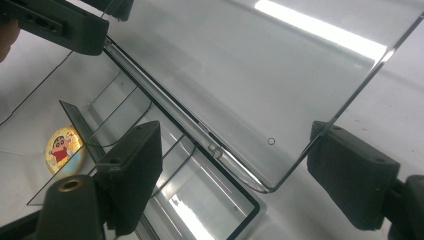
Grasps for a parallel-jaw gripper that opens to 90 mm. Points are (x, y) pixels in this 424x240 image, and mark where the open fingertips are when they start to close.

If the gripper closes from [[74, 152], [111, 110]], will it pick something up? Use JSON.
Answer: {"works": true}

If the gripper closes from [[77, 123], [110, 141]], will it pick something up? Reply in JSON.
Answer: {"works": false, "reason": "too_narrow"}

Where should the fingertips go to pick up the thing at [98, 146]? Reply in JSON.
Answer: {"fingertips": [[75, 158], [114, 111]]}

